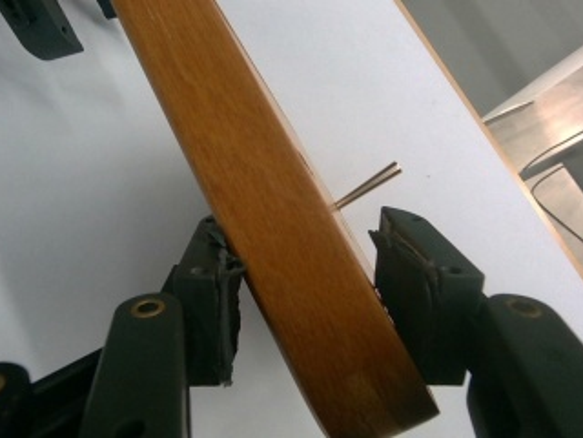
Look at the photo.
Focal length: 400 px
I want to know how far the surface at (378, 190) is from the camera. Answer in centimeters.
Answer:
29.3 centimeters
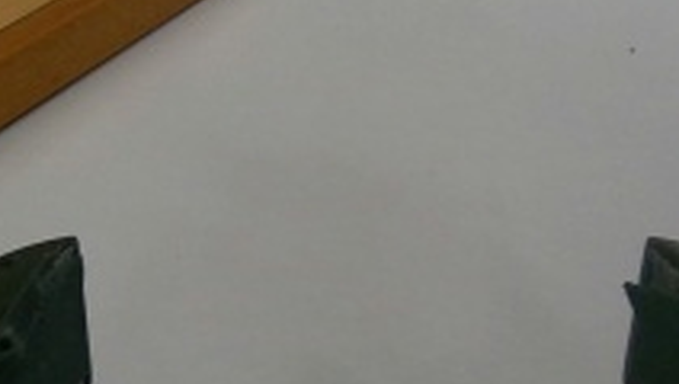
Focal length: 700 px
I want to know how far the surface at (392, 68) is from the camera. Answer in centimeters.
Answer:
21.6 centimeters
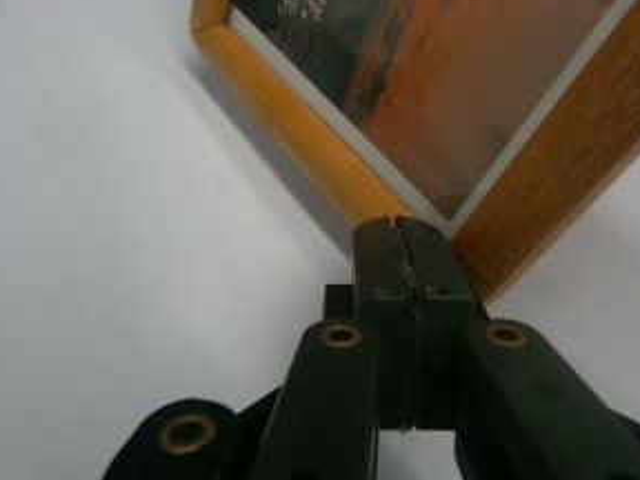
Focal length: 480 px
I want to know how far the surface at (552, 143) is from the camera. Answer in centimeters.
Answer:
8.0 centimeters
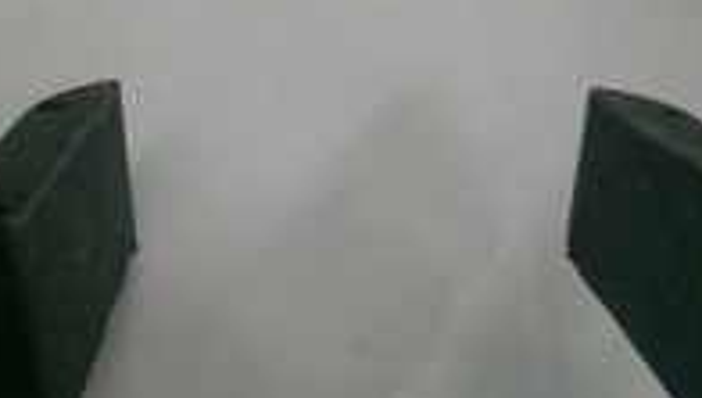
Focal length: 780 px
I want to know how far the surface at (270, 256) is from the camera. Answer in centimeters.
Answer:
11.4 centimeters
